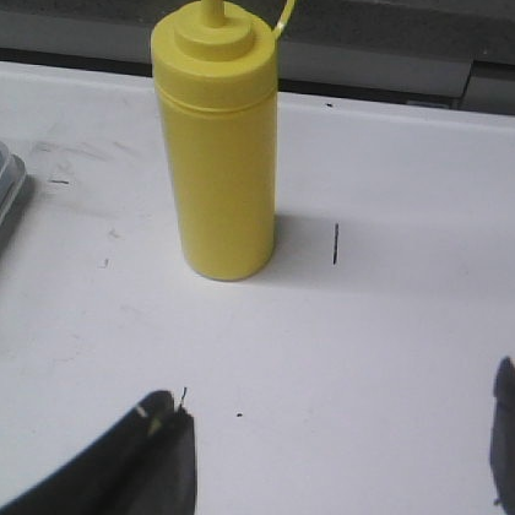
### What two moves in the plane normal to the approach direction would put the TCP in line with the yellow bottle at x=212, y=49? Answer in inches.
left by 2.2, up by 2.6

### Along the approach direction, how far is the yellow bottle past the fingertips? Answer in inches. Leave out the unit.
7.7

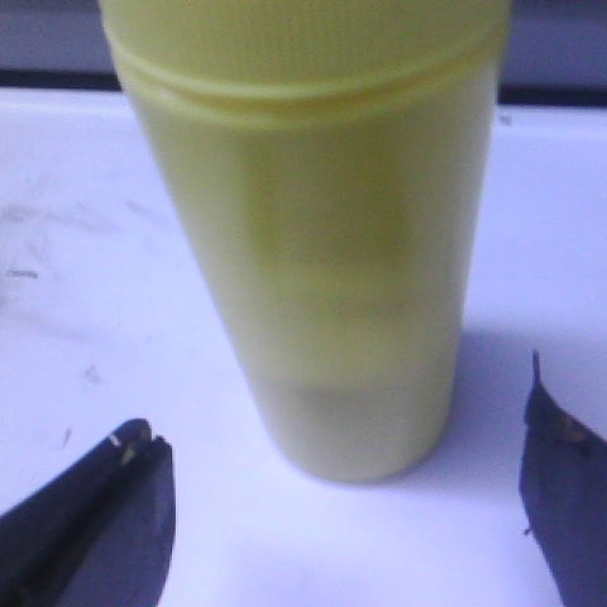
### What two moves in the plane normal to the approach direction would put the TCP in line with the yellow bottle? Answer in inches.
left by 0.2, up by 2.4

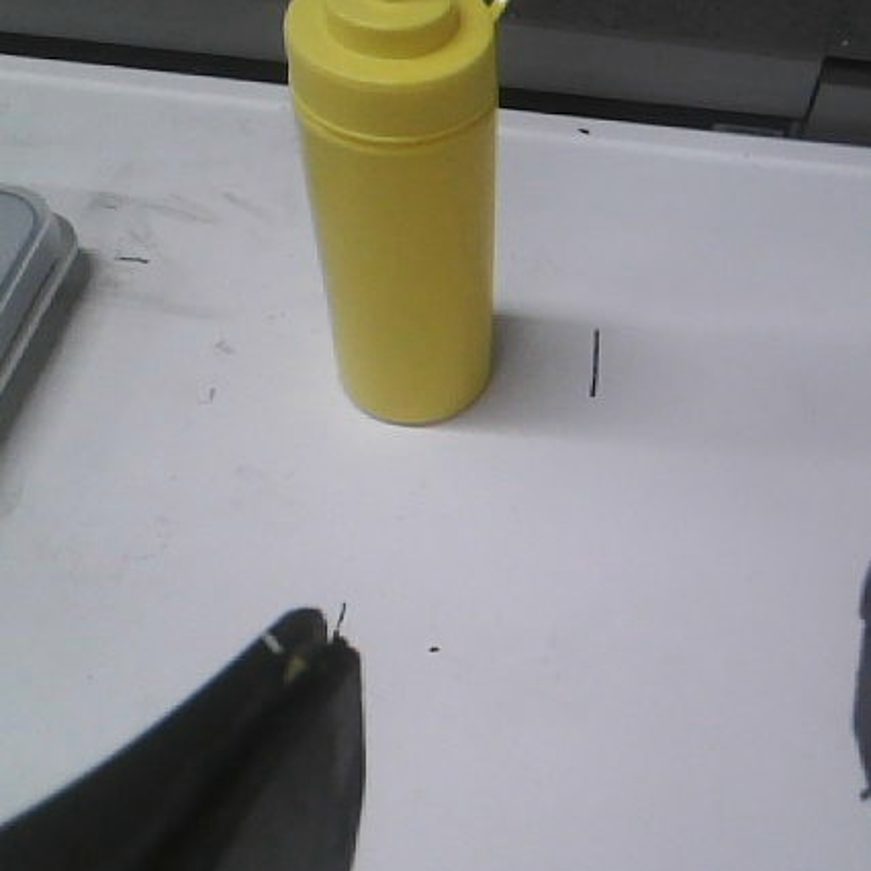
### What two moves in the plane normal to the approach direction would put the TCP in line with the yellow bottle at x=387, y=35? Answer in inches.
left by 2.3, up by 2.6

